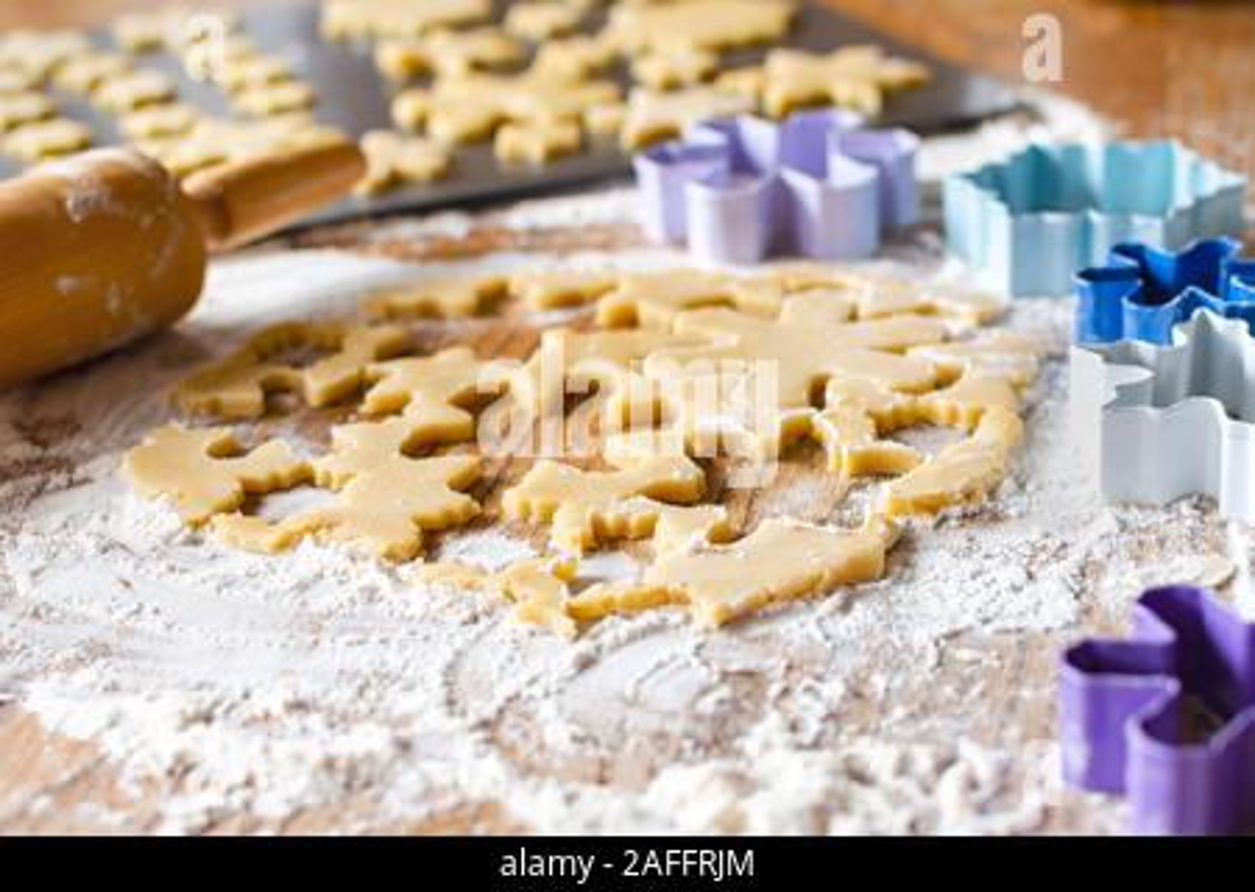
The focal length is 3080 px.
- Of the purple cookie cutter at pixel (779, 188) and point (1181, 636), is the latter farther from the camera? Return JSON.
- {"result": false}
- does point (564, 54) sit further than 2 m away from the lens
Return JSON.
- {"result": false}
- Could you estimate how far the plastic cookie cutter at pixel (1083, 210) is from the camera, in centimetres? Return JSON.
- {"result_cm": 83.7}
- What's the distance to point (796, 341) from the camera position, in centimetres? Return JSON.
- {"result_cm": 77.0}
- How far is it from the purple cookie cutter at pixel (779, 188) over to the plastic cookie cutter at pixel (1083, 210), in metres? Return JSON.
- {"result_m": 0.083}
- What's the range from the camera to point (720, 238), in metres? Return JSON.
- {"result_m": 0.844}
